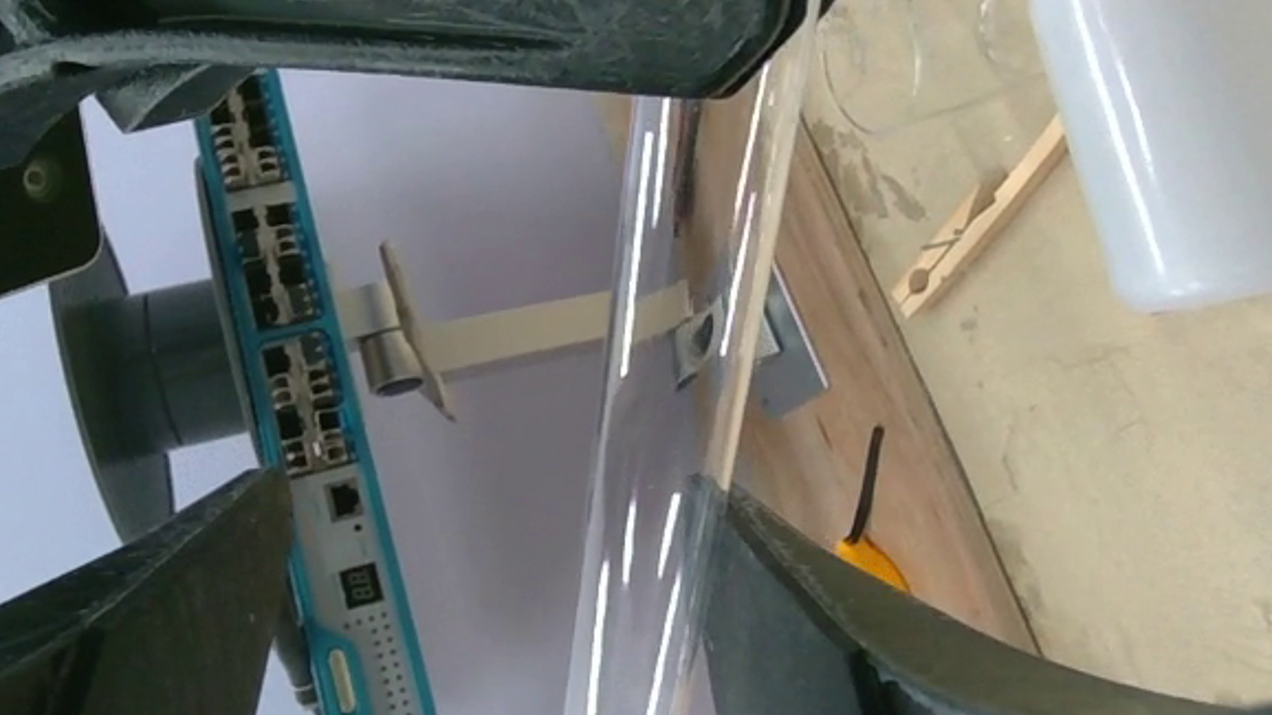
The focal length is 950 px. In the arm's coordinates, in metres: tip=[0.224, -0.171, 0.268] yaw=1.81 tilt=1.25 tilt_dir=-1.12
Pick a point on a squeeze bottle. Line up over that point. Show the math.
Squeeze bottle: pixel (1200, 95)
Where the gripper would land: right of the image
Error right in the image ≈ -0.058 m
Error up in the image ≈ -0.034 m
Image right, in the arm's axes = (cos(yaw), sin(yaw)) = (cos(1.81), sin(1.81)) = (-0.237, 0.972)
Image up, in the arm's axes = (-sin(yaw), cos(yaw)) = (-0.972, -0.237)
Move = error right × image right + error up × image up = -0.058 × (-0.237, 0.972) + (-0.034) × (-0.972, -0.237) = (0.047, -0.048) m
Target = tip + move = (0.224, -0.171) + (0.047, -0.048) = (0.271, -0.219) m
Distance to move = √(0.047² + (-0.048)²) = 0.067 m
Lined up before the move (within 0.02 m)? 0.067 ≥ 0.02, so no
